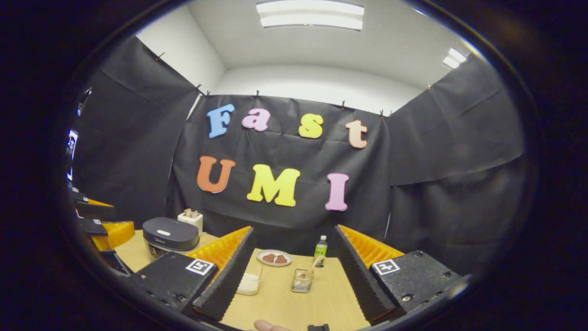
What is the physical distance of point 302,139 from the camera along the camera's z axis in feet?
4.194

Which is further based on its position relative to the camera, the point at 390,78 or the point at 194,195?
the point at 390,78

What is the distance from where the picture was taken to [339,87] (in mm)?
2040

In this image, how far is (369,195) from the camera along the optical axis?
1086mm

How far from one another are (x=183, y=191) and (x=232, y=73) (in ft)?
8.464

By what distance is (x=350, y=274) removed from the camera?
0.282ft

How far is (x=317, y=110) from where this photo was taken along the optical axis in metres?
1.410

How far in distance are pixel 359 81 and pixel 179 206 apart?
3155 mm

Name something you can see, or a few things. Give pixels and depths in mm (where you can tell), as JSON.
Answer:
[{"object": "cooker", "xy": [170, 236]}, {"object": "chopstick holder", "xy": [302, 280], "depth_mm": 426}, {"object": "rice tub", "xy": [249, 283]}]

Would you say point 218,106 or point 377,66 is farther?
point 377,66

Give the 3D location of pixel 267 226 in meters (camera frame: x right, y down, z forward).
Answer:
(-0.185, 0.490, 1.013)

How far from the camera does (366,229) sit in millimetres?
987

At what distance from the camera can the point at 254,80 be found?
213.4cm

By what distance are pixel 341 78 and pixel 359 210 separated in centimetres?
235.1

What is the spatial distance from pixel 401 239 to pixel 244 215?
1.171m

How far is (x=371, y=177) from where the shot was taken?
1.145 metres

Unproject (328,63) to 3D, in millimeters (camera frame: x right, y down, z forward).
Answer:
(644, -2182, 2270)

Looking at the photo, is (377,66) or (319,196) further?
(377,66)
